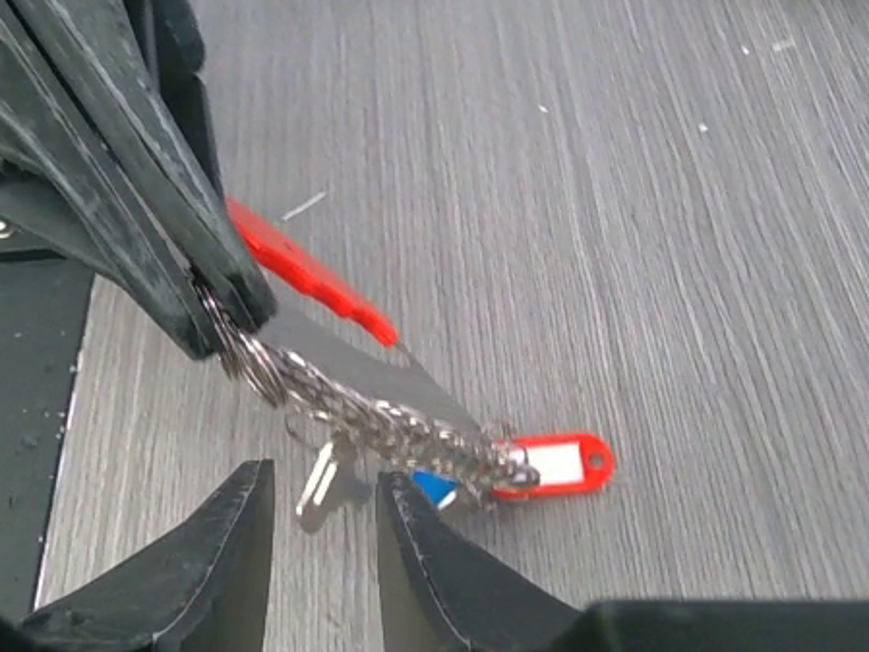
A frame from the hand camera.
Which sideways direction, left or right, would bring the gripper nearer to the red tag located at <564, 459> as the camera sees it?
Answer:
right
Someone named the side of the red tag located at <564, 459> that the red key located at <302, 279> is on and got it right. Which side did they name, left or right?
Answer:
left
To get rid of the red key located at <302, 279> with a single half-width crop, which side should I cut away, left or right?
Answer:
left
